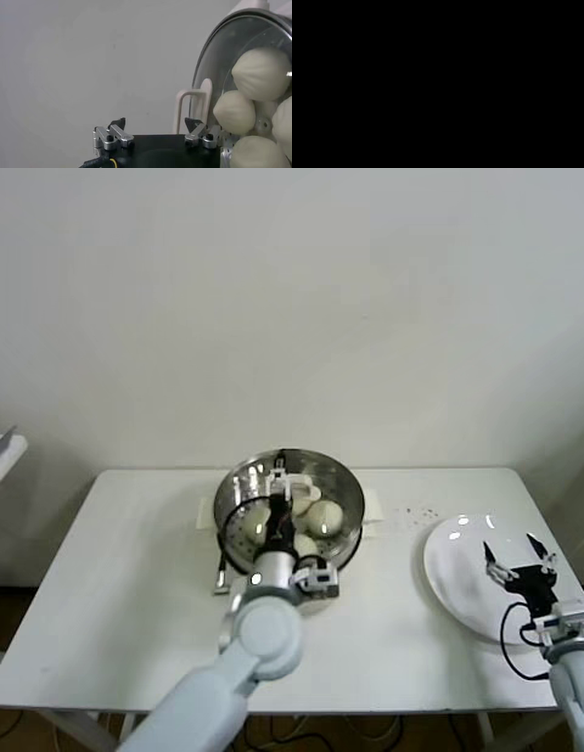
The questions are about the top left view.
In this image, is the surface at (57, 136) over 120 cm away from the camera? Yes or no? no
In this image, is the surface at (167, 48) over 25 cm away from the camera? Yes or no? yes
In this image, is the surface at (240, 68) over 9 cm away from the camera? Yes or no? yes
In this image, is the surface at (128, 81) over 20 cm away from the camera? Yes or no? yes
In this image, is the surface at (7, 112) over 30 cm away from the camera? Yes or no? yes
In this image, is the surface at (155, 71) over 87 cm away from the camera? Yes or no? no
